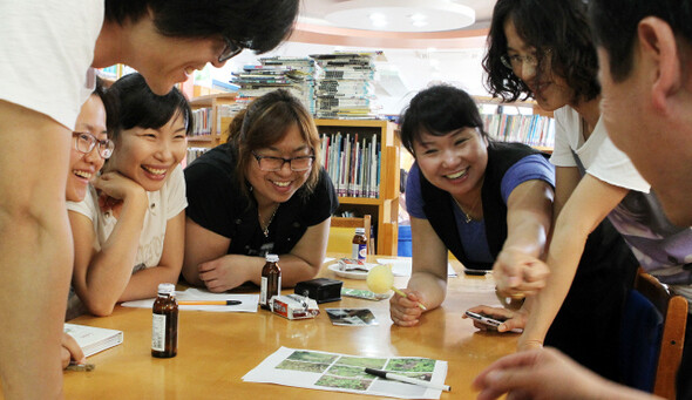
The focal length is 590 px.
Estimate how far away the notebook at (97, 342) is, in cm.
134.9
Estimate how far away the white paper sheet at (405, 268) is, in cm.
260.2
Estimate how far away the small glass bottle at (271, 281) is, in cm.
175.4
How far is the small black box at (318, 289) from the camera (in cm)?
189.0
